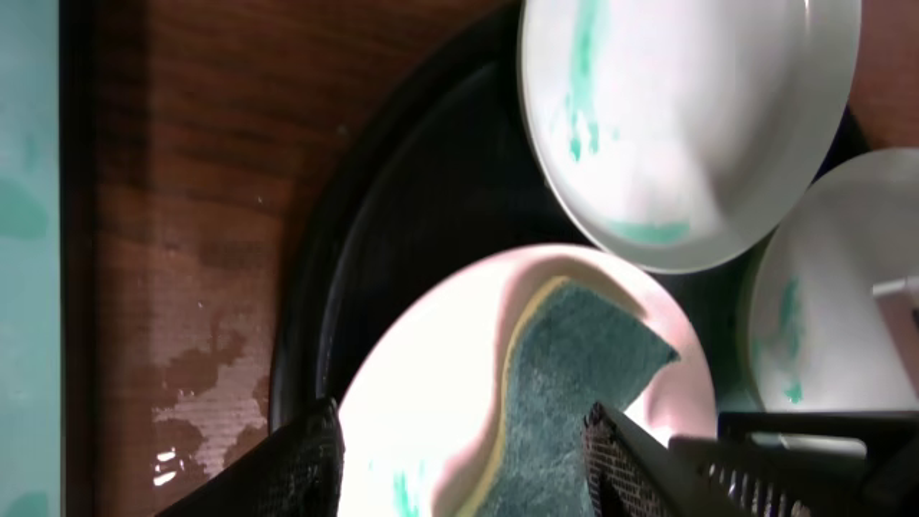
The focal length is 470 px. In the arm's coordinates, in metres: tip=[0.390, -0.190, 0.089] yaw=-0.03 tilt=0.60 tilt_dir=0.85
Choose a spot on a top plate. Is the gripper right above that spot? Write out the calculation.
Top plate: at (687, 91)
Spot straight below the gripper: (378, 355)
Offset right in the picture ≈ 0.141 m
Offset up in the picture ≈ 0.111 m
Picture right, in the arm's axes = (cos(yaw), sin(yaw)) = (cos(-0.03), sin(-0.03)) = (1.000, -0.030)
Picture up, in the arm's axes = (-sin(yaw), cos(yaw)) = (0.030, 1.000)
Move = offset right × picture right + offset up × picture up = 0.141 × (1.000, -0.030) + 0.111 × (0.030, 1.000) = (0.144, 0.107) m
New position = tip + move = (0.390, -0.190) + (0.144, 0.107) = (0.534, -0.083) m
Distance to move = √(0.144² + 0.107²) = 0.179 m
Lined up (within 0.02 m)? 0.179 ≥ 0.02, so no
